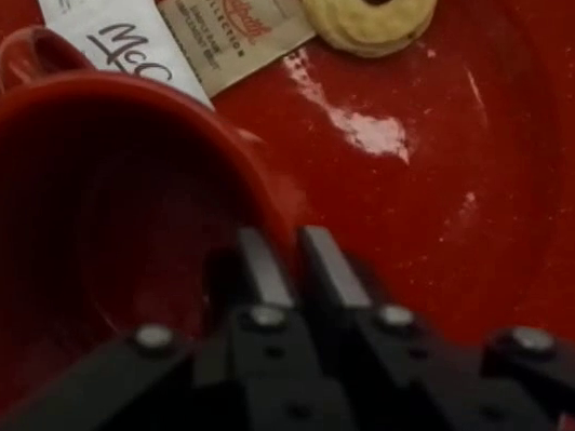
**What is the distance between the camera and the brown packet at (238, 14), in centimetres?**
29.4 cm

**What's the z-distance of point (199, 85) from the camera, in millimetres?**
293 mm

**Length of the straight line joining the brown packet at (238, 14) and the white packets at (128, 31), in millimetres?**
41 mm

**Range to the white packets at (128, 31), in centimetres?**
28.6 cm

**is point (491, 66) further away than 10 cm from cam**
yes

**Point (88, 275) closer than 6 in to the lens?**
no

